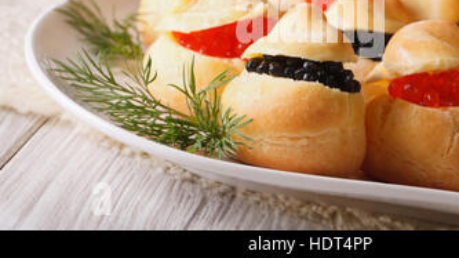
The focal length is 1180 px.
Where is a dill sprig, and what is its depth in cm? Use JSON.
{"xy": [150, 109], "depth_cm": 38.3}
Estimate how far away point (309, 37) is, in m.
0.357
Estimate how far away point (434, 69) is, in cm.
37.4
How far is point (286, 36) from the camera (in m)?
0.359
